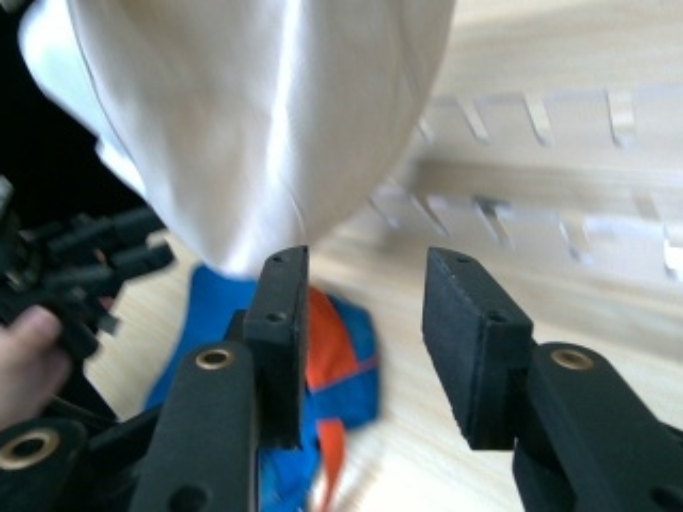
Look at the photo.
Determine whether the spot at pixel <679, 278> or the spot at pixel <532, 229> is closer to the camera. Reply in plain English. The spot at pixel <679, 278>.
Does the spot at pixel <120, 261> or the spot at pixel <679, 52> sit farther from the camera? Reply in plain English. the spot at pixel <120, 261>
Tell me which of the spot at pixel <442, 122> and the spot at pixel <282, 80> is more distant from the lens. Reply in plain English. the spot at pixel <442, 122>
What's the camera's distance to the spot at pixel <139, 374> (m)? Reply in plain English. Looks like 0.451 m.
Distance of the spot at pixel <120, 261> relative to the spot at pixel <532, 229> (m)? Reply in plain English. Close to 0.272 m.
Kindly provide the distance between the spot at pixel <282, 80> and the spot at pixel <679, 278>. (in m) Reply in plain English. My estimate is 0.200 m.
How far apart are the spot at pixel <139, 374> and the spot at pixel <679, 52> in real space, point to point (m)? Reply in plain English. 0.489 m
